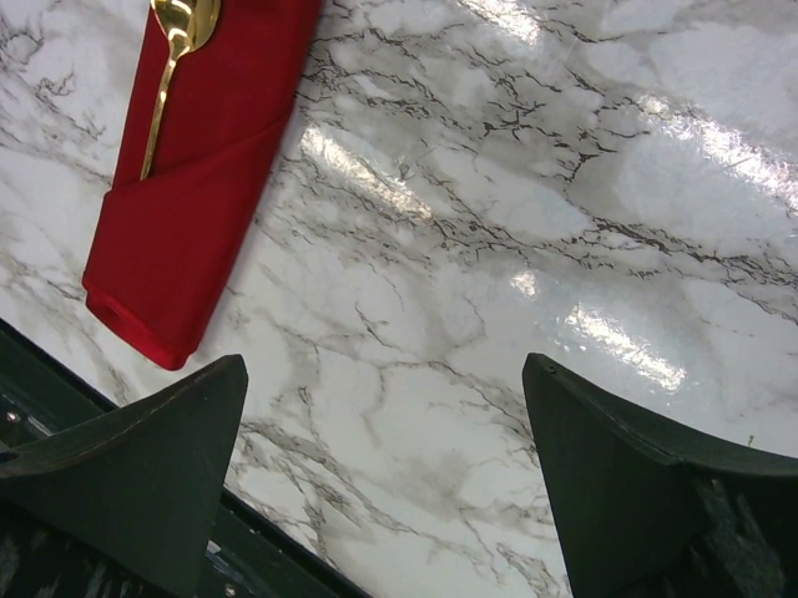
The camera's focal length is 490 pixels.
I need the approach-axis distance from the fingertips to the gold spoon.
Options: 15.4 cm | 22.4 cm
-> 15.4 cm
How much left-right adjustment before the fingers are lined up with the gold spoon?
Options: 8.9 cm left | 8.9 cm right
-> 8.9 cm left
